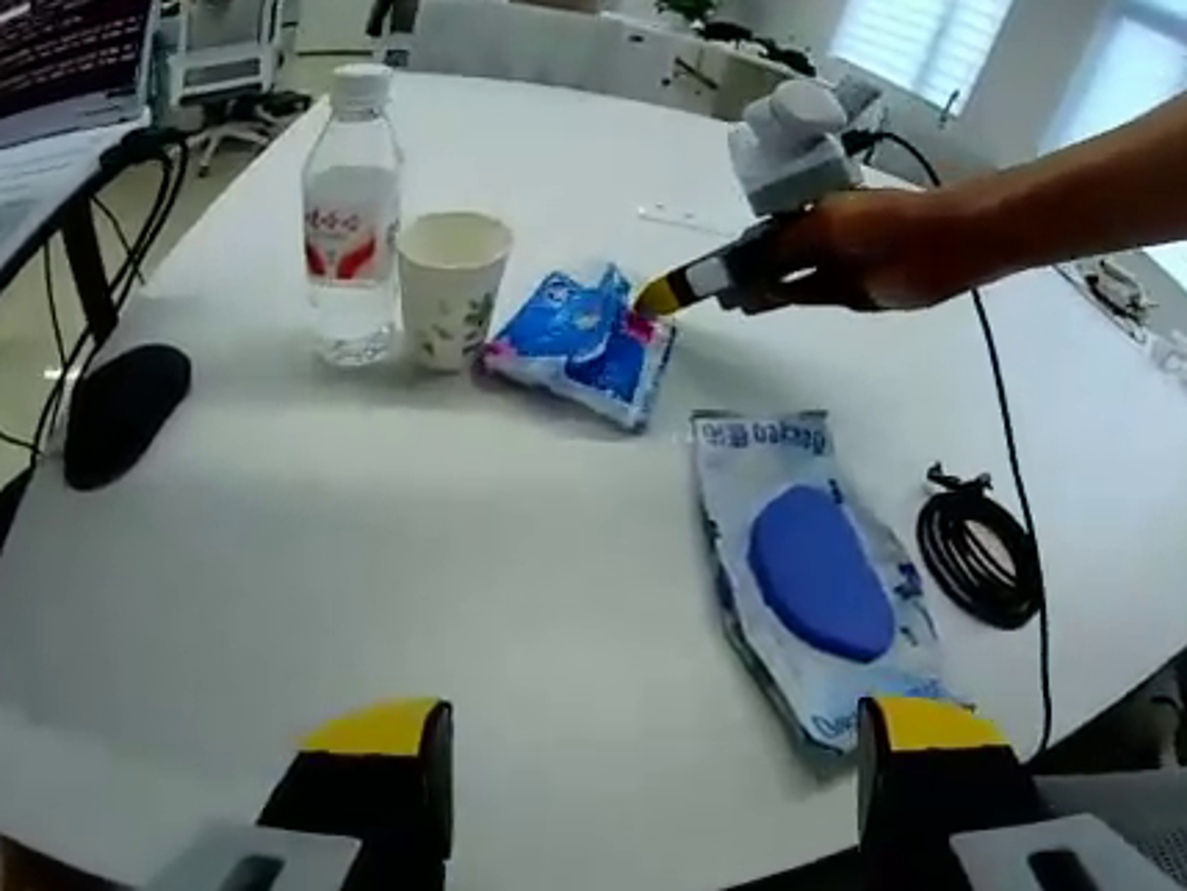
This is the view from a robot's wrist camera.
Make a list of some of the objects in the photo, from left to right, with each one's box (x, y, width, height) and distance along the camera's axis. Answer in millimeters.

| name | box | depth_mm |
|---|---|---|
| clear plastic bottle | [302, 64, 99, 304] | 236 |
| paper cup | [396, 213, 116, 158] | 279 |
| white blue plastic package | [481, 263, 194, 169] | 366 |
| white blue plastic package | [692, 412, 271, 341] | 281 |
| blue oval object | [747, 484, 149, 177] | 297 |
| coiled black cable | [863, 130, 191, 625] | 322 |

